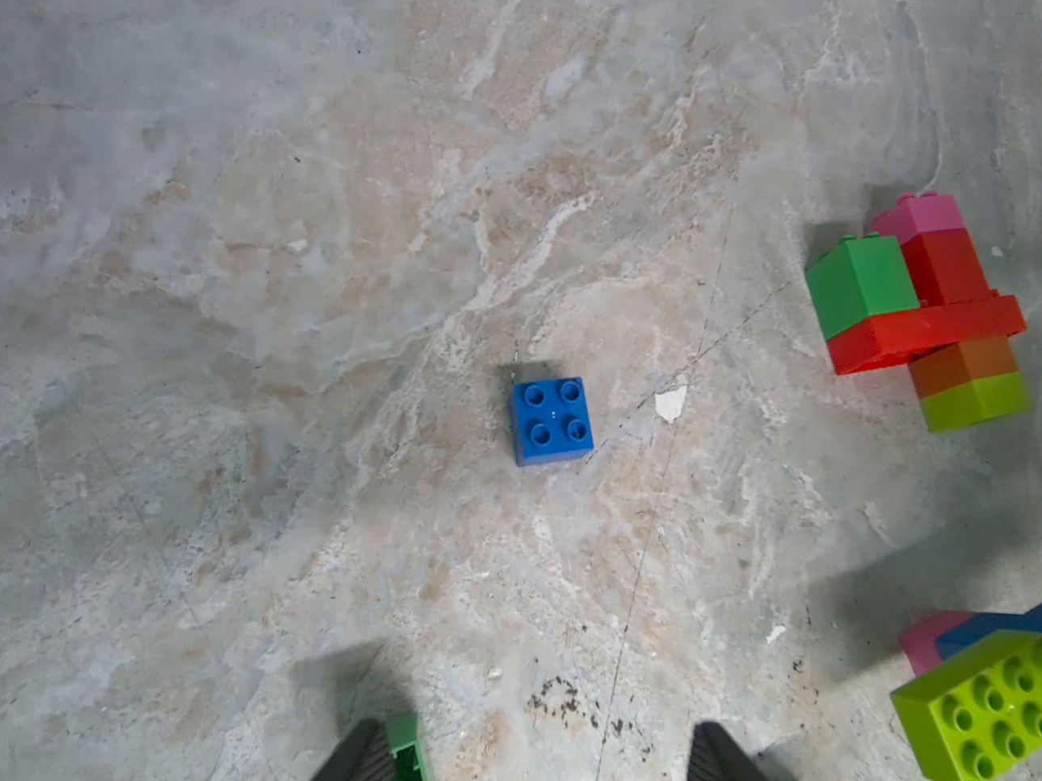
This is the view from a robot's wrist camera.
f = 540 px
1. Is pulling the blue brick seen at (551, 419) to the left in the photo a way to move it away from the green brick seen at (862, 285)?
Yes
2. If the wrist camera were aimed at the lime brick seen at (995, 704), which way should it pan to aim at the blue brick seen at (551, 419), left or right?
Left
